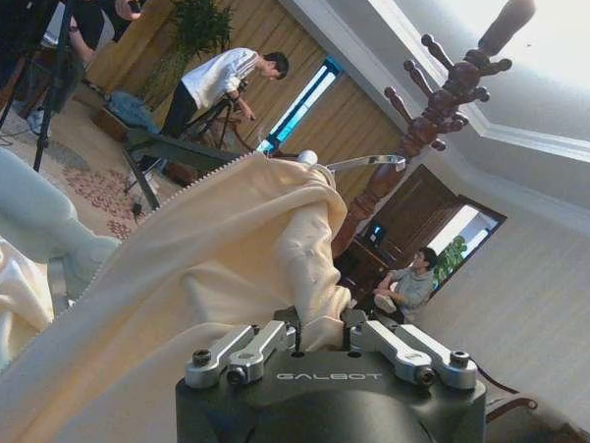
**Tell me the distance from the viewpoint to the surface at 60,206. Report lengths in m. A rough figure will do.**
The camera sees the surface at 60,206 at a depth of 0.47 m.

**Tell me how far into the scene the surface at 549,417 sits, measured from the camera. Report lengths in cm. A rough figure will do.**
The distance between the lens and the surface at 549,417 is 256 cm.

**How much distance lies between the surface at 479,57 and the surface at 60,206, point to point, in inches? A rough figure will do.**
distance from the surface at 479,57 to the surface at 60,206 is roughly 42 in

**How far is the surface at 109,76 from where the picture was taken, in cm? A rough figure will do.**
The surface at 109,76 has a depth from the camera of 447 cm.

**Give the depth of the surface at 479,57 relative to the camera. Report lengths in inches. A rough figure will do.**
The z-distance from the camera to the surface at 479,57 is 41 in.

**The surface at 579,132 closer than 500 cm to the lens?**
Yes.

